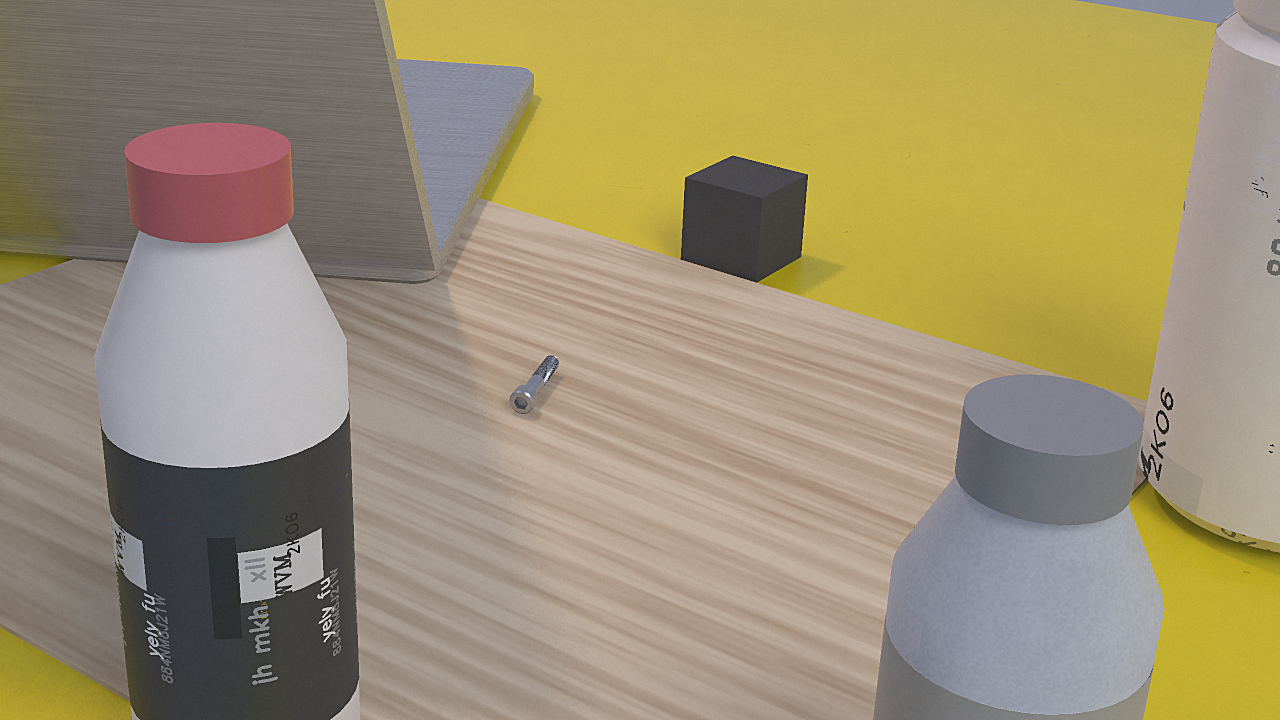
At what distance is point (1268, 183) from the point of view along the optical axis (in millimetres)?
432

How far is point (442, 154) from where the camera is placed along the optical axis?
2.296ft

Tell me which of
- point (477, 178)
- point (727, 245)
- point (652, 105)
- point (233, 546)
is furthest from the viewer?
point (652, 105)

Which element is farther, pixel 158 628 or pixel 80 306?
pixel 80 306

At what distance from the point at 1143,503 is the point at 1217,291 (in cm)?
7.2

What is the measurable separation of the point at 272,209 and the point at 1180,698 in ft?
0.783

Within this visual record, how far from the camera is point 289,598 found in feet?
1.130

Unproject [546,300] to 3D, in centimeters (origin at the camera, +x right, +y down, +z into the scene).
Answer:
(-3.2, -2.0, 60.3)

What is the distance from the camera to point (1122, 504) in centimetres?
29.3

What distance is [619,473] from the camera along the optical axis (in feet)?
1.624

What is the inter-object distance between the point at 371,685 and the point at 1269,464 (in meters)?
0.236

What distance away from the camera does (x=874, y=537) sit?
0.469m

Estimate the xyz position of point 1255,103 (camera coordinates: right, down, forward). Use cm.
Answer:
(15.1, -6.3, 43.0)

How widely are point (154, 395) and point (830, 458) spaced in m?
0.236

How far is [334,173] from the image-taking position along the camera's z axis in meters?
0.561

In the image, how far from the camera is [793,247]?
2.113 feet

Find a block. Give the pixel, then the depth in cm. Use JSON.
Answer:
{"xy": [743, 217], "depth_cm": 62.1}

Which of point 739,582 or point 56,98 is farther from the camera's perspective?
point 56,98
